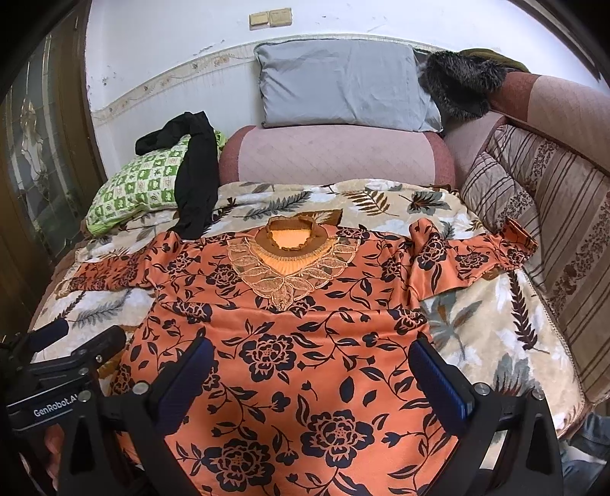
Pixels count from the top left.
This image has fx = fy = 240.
(1) Depth estimate for the spot at <349, 324>, please. Report lengths in m. Reply in plain English.
Solution: Roughly 0.302 meters.
(2) Depth estimate for the spot at <361, 303>, please. Report lengths in m. Reply in plain English.
Solution: Roughly 0.355 meters.
(3) Depth estimate for the spot at <201, 103>, please. Report lengths in m. Reply in plain English.
Solution: Roughly 0.745 meters.
